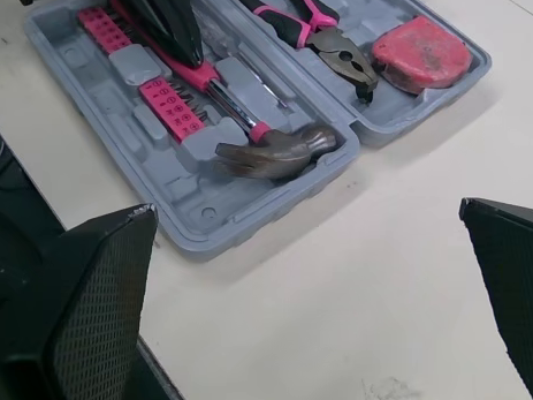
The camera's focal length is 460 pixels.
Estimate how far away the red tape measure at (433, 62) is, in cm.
32.7
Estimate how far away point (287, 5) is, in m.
0.334
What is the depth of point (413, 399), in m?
0.207
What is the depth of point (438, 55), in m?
0.303
